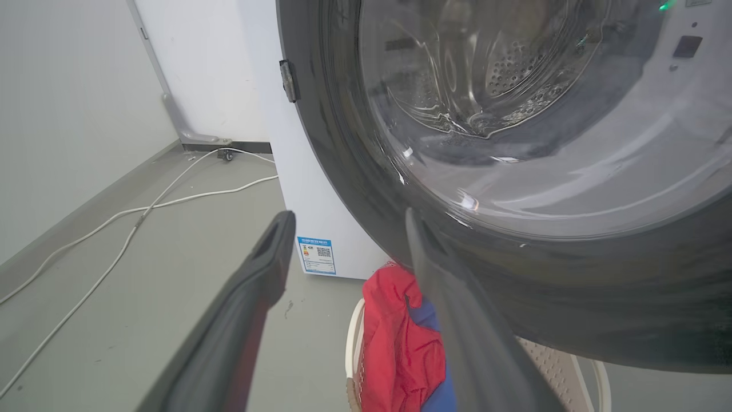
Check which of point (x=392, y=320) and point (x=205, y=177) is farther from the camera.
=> point (x=205, y=177)
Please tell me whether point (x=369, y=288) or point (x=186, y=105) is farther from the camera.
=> point (x=186, y=105)
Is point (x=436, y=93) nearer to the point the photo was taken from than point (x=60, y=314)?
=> yes
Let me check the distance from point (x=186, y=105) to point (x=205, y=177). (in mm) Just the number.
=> 302
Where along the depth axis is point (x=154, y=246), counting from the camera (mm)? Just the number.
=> 761
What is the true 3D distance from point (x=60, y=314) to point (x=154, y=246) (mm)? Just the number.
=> 237
